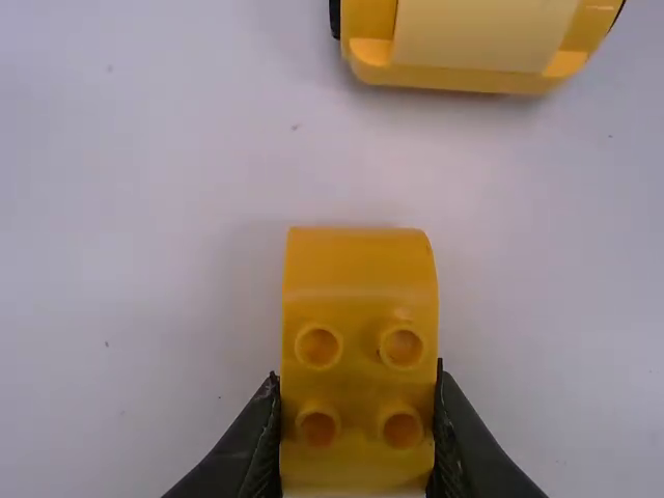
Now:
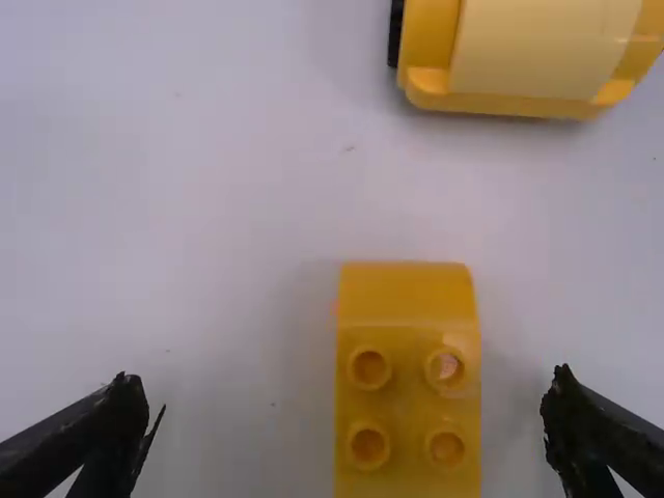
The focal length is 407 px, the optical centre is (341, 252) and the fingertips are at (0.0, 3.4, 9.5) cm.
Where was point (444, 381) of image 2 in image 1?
[400, 359]
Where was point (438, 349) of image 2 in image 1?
[393, 325]
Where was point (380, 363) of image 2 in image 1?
[330, 342]
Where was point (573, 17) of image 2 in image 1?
out of view
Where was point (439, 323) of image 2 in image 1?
[394, 295]
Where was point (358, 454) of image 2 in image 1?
[307, 440]
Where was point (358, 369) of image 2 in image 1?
[306, 348]
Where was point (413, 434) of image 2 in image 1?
[366, 416]
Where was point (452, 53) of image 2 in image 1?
[395, 22]
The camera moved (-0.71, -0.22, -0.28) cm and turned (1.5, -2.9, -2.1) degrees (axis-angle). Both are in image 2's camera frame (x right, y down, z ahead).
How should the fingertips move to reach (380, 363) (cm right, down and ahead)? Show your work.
In image 1: (330, 342)
Lens distortion: small
Without the rotation = (330, 342) rotated by (-1.5, 2.9, 2.1) degrees = (347, 353)
Parallax in x = 347 − 380 = -33 px
Pixels from centre = 347 − 341 = 6 px
Depth = (focal length × move right − pixels from centre × move ahead) / parallax = (407 × (-0.71) − 6 × (-0.28)) / (-33) = (-288.97 − (-1.68)) / (-33) = -287.29 / (-33) = 8.7 cm
Right of the camera = (x − centre x) × depth / focal length = (380 − 341) × 8.7 / 407 = 0.8 cm
Down from the camera = (y − centre y) × depth / focal length = (363 − 252) × 8.7 / 407 = 2.4 cm
Offset = (right, down, depth) − fingertips = (0.8, 2.4, 8.7) − (0.0, 3.4, 9.5) = (0.8, -1.0, -0.8) cm
If I closed now, would that point be between the fingertips? maybe
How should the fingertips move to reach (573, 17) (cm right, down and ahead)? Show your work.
In image 1: out of view, so can't triangulate
Depth by eye ≈ 7.8 cm
Right of the camera = (x − centre x) × depth / focal length = (573 − 341) × 7.8 / 407 = 4.4 cm
Down from the camera = (y − centre y) × depth / focal length = (17 − 252) × 7.8 / 407 = -4.5 cm
Offset = (right, down, depth) − fingertips = (4.4, -4.5, 7.8) − (0.0, 3.4, 9.5) = (4.4, -7.9, -1.7) cm
If I closed now, would that point be between the fingertips? no
